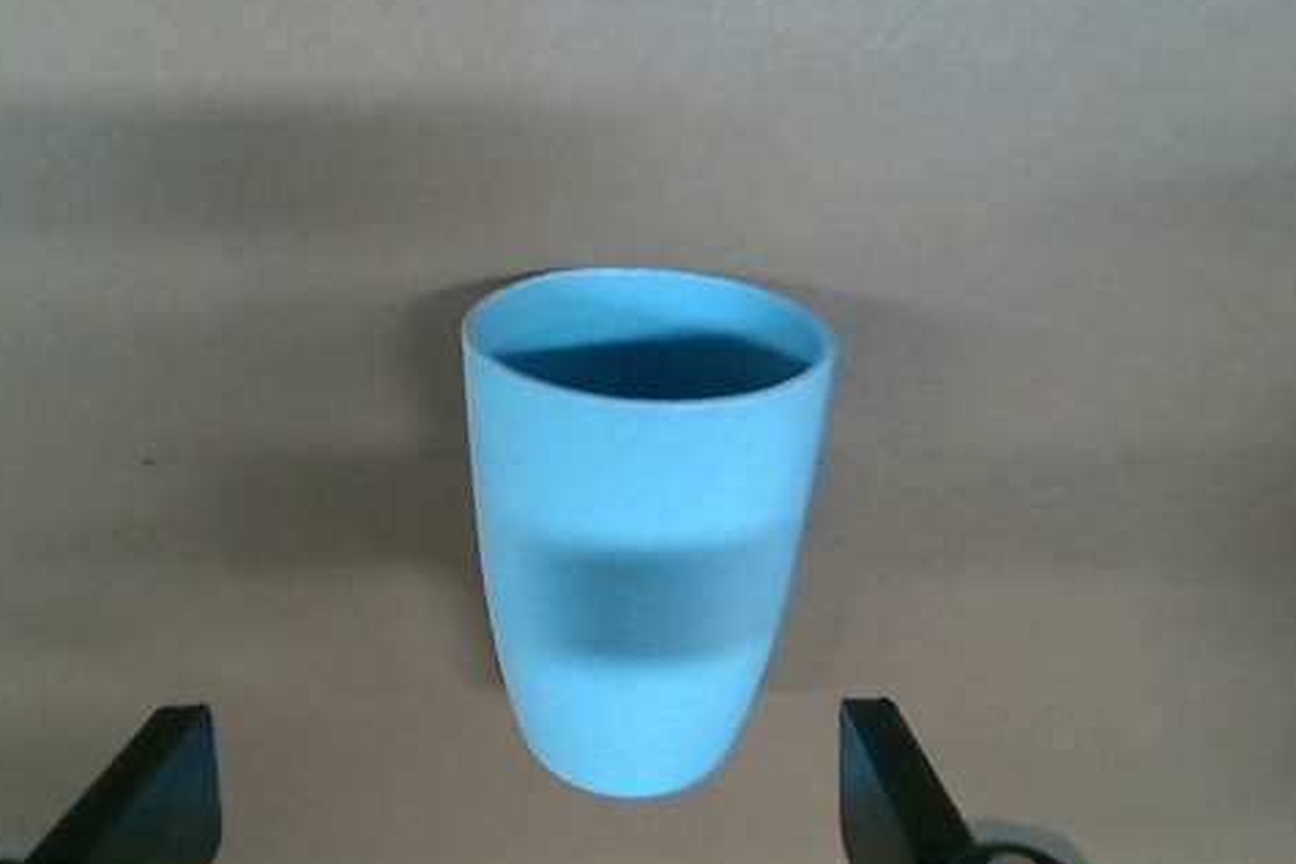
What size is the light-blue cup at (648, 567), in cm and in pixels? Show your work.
Physical size ~ 12.2 cm
Opposite edges: (648, 269), (648, 794)
Size in the image = 794 - 269 = 525 px
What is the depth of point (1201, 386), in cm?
26.5
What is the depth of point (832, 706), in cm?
29.3
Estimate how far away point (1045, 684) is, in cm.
29.1
